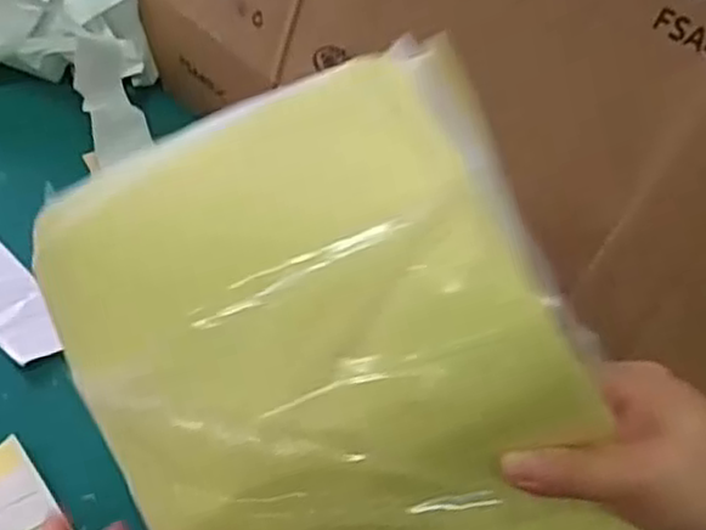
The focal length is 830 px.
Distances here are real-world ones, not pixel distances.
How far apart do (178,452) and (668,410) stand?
0.200 meters

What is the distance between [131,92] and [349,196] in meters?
0.578

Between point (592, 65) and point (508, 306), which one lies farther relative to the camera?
point (592, 65)

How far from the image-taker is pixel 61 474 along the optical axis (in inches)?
20.20

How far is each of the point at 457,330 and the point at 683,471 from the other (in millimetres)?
104

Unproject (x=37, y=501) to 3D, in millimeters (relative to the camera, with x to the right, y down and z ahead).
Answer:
(-200, 150, 495)

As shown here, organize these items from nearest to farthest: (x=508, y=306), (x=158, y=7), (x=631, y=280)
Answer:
(x=508, y=306) → (x=631, y=280) → (x=158, y=7)

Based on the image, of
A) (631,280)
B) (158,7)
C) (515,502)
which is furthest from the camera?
(158,7)

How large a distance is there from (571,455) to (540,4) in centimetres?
30.7

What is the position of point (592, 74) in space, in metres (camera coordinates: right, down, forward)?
(0.139, -0.110, 0.519)

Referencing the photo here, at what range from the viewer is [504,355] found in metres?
0.322

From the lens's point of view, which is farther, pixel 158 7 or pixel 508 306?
pixel 158 7

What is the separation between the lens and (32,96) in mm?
791

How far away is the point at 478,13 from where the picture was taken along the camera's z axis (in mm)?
558

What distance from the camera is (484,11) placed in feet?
1.822

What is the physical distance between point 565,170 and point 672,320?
4.46 inches

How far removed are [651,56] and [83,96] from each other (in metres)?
0.498

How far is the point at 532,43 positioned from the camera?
0.539 meters

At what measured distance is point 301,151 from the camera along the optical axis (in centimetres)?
34.2

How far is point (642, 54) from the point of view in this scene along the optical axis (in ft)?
1.624

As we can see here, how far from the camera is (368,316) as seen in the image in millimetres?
327

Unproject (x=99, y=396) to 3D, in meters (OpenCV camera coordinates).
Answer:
(-0.111, 0.058, 0.347)
